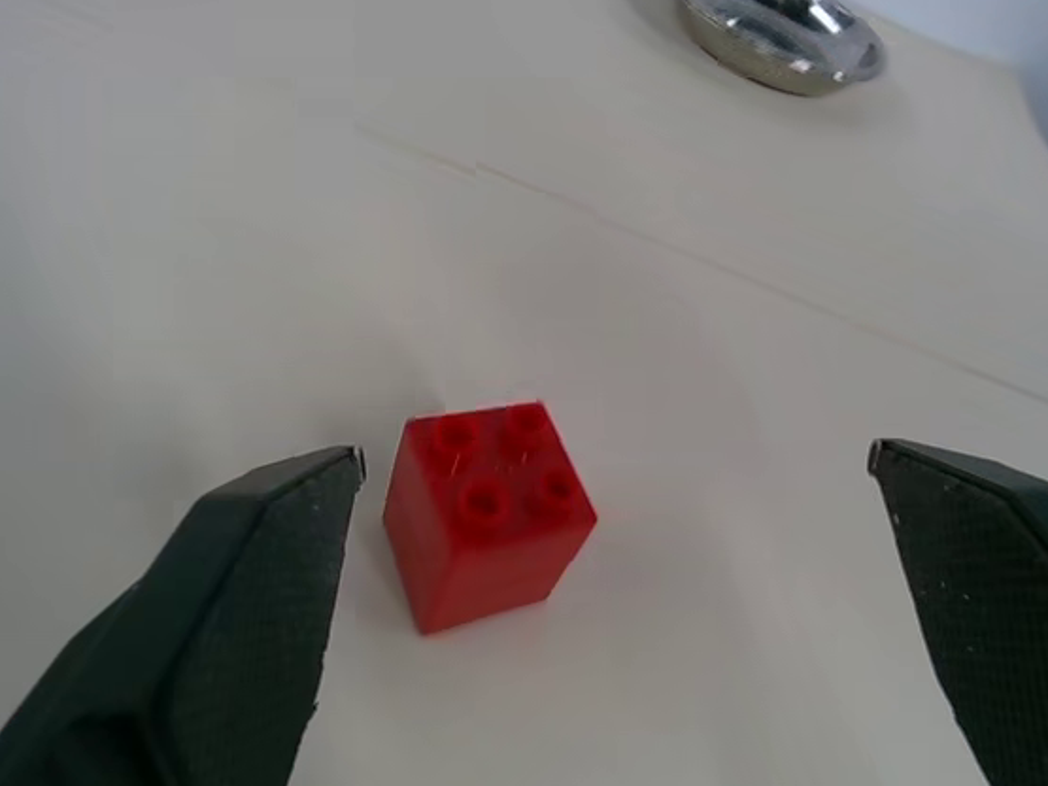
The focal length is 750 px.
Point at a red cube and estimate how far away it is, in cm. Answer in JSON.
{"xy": [490, 514], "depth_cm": 14.7}
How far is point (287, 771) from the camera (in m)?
0.07
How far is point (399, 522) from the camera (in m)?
0.17
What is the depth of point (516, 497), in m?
0.15
